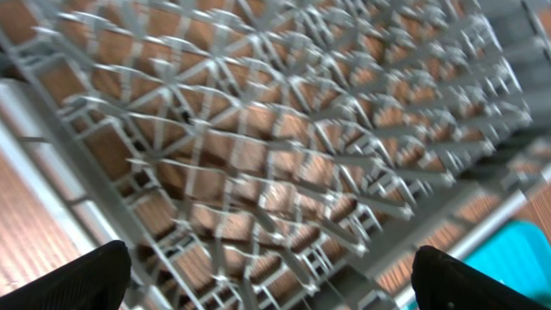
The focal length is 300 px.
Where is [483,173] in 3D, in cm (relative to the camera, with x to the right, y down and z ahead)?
(23.2, 2.1, 32.8)

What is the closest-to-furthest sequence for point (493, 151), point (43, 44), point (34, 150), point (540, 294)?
point (34, 150), point (43, 44), point (493, 151), point (540, 294)

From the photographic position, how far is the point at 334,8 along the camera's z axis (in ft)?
1.043

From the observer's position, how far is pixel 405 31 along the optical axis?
337 mm

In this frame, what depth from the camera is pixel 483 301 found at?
0.066 m

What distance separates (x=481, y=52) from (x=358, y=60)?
17.5cm

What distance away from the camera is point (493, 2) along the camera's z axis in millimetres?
347

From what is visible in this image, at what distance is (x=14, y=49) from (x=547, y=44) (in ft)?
1.759

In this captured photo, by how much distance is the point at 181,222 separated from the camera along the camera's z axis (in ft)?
0.958

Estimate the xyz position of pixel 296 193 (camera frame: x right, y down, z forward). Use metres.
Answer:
(0.023, 0.042, 0.324)

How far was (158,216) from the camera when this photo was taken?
0.289 metres

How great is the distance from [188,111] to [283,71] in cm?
10.5

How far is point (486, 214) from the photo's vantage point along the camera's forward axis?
0.888 feet

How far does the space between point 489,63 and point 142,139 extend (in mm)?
416

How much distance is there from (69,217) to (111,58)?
15.9cm

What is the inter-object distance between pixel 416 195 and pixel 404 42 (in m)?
0.178

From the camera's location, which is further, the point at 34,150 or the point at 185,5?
the point at 185,5

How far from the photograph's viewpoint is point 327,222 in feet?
1.026

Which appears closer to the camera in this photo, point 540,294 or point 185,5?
point 185,5

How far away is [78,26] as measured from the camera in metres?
0.267

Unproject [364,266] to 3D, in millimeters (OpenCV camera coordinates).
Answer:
(91, 115, 305)

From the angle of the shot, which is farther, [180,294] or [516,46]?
[516,46]

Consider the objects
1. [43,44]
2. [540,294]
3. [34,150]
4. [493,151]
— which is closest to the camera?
[34,150]
